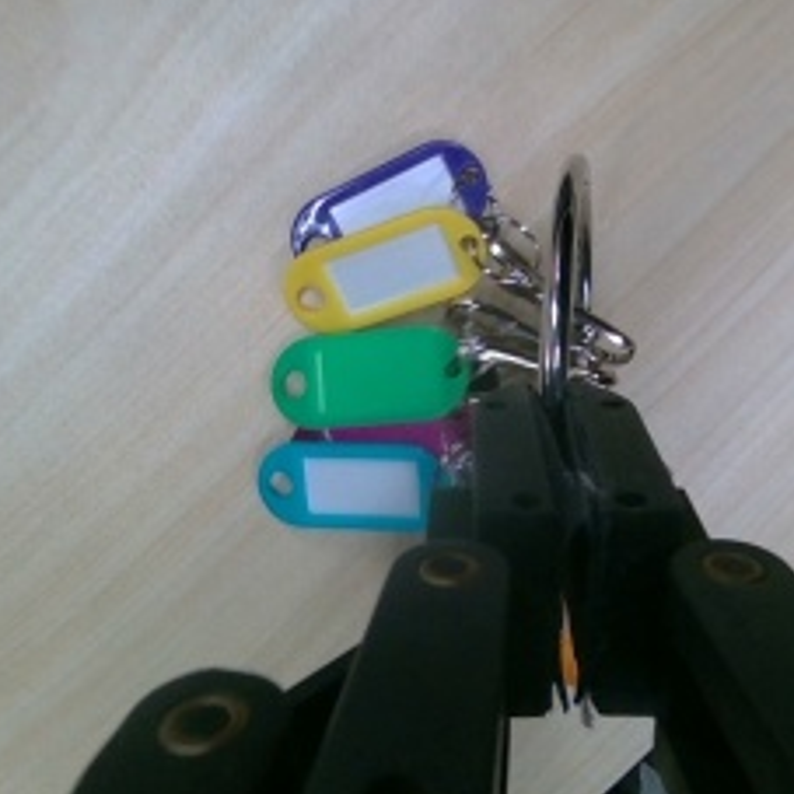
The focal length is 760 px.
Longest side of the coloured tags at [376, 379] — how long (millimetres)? 47
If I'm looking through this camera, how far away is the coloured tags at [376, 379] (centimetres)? 17.8
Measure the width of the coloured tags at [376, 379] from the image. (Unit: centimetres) 2.2
